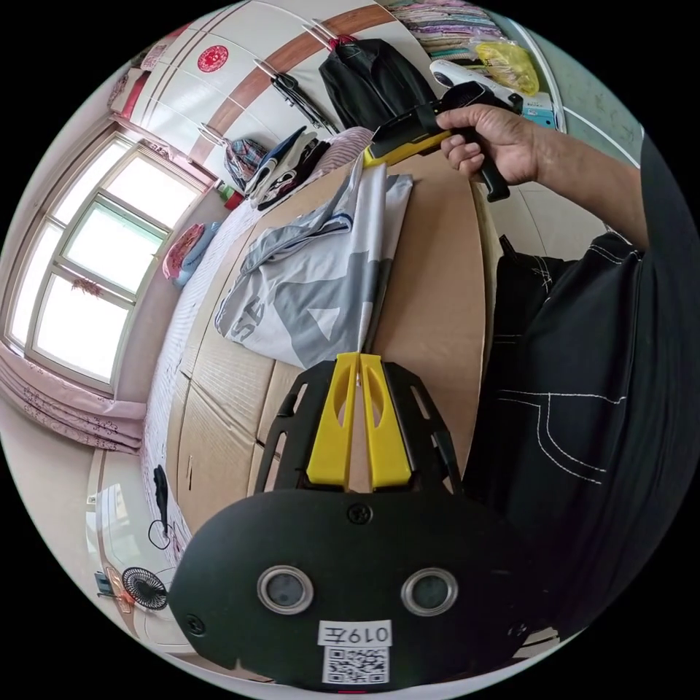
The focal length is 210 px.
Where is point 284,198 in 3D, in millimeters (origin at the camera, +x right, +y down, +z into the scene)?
(-312, -719, 752)

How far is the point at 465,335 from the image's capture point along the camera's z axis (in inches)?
7.78

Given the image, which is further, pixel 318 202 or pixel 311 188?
pixel 311 188

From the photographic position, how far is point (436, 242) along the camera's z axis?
0.25 meters

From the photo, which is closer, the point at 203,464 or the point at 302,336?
the point at 302,336

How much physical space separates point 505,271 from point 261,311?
43.3 centimetres

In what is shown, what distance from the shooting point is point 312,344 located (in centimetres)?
30.1

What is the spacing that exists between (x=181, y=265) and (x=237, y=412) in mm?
2338

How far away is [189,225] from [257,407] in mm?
3432

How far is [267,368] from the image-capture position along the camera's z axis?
358 mm

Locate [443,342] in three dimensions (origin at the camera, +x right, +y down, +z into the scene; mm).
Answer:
(99, -14, 208)

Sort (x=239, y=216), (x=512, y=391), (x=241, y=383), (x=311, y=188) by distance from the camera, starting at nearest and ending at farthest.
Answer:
1. (x=512, y=391)
2. (x=241, y=383)
3. (x=311, y=188)
4. (x=239, y=216)

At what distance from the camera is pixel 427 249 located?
253mm

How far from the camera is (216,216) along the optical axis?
233.3 centimetres

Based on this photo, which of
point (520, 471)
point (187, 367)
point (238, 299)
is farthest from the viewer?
point (187, 367)

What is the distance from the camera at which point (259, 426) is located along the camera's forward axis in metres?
0.33

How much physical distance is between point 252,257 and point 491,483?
0.68m

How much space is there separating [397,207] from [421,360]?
272 mm

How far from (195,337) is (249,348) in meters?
0.66

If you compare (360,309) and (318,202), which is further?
(318,202)

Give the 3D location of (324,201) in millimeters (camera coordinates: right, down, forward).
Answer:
(-76, -421, 468)

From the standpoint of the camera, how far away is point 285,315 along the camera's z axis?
35.4cm

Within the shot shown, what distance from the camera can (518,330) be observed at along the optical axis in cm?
18.7
